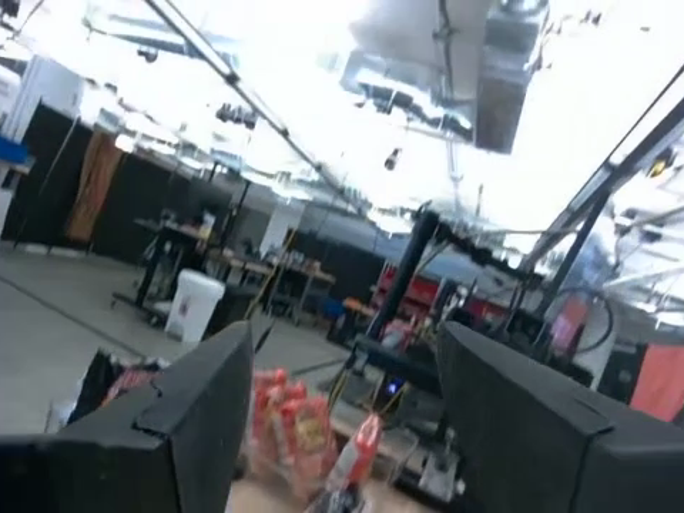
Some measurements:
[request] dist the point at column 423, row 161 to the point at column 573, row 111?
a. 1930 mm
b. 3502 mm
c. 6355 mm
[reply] a
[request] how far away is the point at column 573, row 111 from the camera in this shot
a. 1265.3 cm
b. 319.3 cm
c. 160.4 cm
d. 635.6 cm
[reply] b
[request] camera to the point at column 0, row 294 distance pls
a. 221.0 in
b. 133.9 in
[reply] b
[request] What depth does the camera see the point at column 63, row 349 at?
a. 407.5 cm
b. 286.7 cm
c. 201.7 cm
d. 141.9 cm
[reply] b
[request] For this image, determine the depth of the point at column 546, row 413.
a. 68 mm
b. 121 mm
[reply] a
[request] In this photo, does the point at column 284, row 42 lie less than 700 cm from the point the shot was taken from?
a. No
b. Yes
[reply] b
